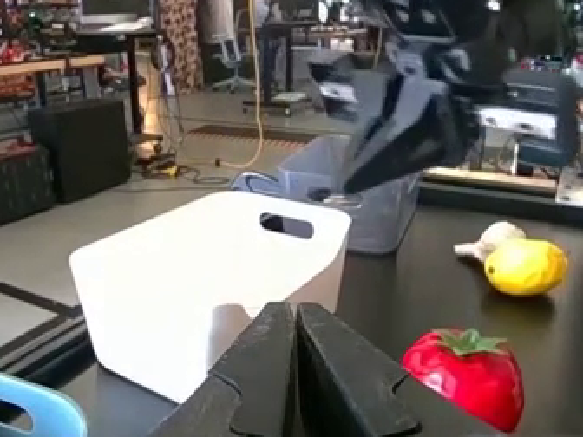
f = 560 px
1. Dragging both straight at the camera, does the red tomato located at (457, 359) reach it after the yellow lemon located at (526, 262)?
no
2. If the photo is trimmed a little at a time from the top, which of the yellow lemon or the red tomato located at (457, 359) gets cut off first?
the yellow lemon
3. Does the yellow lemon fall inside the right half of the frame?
yes
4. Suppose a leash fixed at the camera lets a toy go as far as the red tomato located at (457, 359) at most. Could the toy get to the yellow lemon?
no
